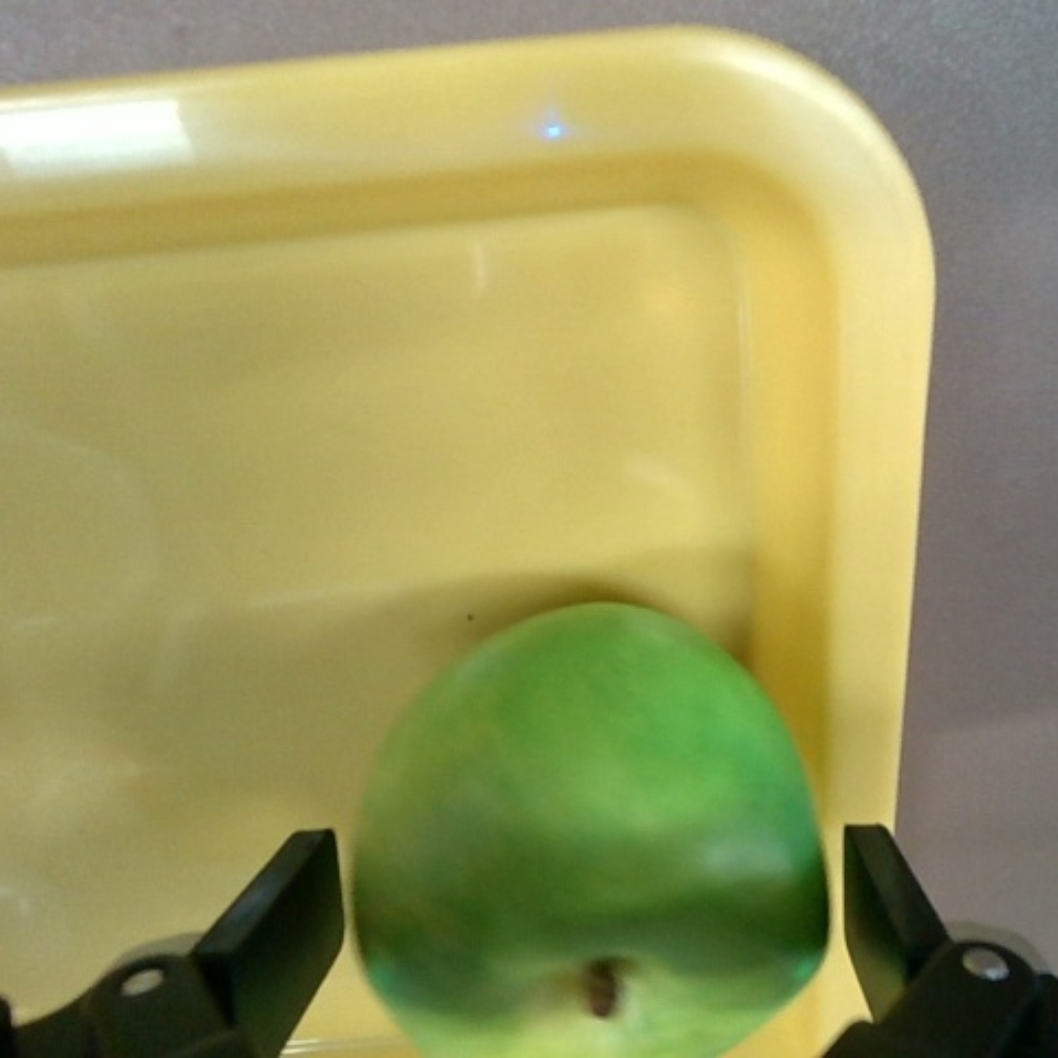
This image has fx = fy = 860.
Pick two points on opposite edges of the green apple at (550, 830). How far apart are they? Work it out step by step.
Real span ≈ 7.4 cm
Edge pixels: (358, 830), (816, 830)
Span in pixels = 816 - 358 = 458 px
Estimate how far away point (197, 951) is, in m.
0.11
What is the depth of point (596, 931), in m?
0.12
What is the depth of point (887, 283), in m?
0.12
